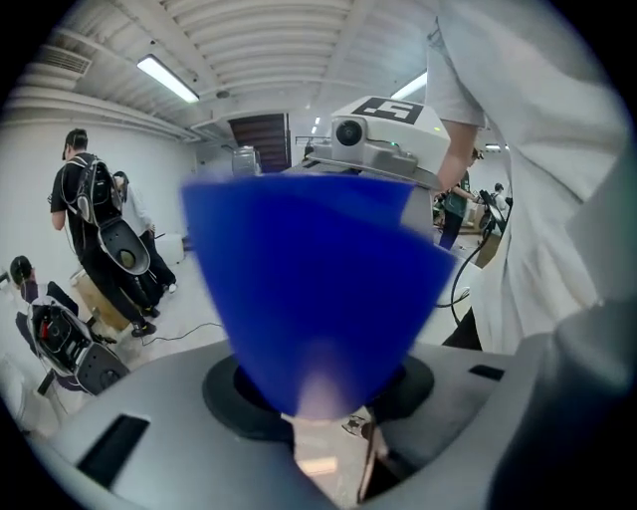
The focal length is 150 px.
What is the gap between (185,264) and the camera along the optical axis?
6.863 ft

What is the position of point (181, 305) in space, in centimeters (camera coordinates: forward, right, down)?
(125.4, -145.9, 54.8)

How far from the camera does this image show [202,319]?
1128mm

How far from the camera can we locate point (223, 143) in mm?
3579

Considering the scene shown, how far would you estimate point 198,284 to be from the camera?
161.5cm

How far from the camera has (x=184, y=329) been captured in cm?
99.4

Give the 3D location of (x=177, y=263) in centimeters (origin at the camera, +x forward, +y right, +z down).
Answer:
(213.2, -250.1, 16.1)

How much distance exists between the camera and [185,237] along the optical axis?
2966 millimetres

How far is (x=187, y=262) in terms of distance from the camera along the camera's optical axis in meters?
2.161

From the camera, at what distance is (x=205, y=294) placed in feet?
4.754

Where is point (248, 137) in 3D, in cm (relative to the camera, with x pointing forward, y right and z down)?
(304.9, -173.4, -294.6)

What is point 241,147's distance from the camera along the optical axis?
2692mm
